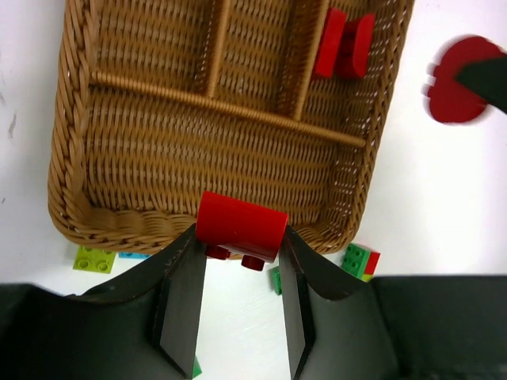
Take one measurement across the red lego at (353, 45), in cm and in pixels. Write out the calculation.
True size ≈ 3.2 cm
Opposite edges: (341, 43), (370, 48)
Size in the image = √((370 - 341)² + (48 - 43)²) = 29 px
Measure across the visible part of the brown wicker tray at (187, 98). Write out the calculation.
True size ≈ 29.5 cm
Opposite edges: (54, 126), (383, 126)
Size in the image = 383 - 54 = 329 px
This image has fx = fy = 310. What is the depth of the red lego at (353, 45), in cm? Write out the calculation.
Distance from the camera = focal length · true size / size in the image = 310 · 3.2 / 29 = 34.2 cm
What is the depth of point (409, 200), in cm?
45.8
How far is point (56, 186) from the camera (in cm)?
21.3
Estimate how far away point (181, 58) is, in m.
0.278
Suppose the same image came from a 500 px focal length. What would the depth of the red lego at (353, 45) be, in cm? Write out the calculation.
Distance from the camera = focal length · true size / size in the image = 500 · 3.2 / 29 = 55.2 cm
